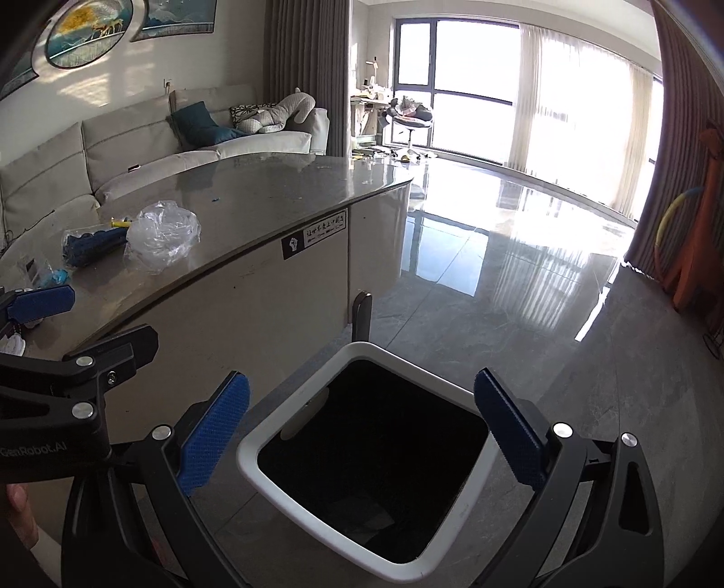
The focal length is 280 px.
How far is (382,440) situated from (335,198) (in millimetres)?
359

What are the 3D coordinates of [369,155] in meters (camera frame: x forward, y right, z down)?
(2.972, 0.083, -1.668)

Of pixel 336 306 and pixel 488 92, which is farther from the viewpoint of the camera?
pixel 488 92

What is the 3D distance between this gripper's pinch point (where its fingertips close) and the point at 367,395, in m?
0.23

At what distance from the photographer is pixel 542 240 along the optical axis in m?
1.39

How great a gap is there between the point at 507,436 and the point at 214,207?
431mm

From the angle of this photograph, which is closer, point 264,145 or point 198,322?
point 198,322

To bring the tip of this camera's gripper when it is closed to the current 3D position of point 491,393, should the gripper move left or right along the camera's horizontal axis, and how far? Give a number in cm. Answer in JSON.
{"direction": "right", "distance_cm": 4.6}

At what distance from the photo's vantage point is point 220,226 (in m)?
0.30

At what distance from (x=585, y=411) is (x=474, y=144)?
3.59m

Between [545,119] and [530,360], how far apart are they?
130.00 inches

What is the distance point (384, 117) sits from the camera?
3.03 m

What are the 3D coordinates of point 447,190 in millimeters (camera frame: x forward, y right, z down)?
(2039, 687, -862)

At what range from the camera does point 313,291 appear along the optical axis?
398mm

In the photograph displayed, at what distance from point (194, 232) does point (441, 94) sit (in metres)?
3.98

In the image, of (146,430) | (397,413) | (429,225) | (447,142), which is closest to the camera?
(146,430)

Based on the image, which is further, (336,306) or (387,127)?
(387,127)

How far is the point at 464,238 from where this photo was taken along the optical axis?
1295 millimetres

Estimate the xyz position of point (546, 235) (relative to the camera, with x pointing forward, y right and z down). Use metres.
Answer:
(1.469, 1.187, -0.401)

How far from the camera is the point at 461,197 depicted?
1905 mm

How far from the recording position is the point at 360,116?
9.614 ft

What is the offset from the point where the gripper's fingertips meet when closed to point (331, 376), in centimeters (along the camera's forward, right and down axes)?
(16.3, -3.4, 4.8)

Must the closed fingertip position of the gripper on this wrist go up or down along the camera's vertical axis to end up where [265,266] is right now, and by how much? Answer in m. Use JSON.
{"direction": "up", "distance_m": 0.072}

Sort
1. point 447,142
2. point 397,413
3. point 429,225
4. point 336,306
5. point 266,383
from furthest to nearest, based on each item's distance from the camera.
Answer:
1. point 447,142
2. point 429,225
3. point 336,306
4. point 266,383
5. point 397,413

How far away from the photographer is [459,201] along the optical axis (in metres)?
1.82

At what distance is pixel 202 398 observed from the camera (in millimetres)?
282

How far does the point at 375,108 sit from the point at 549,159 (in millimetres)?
2276
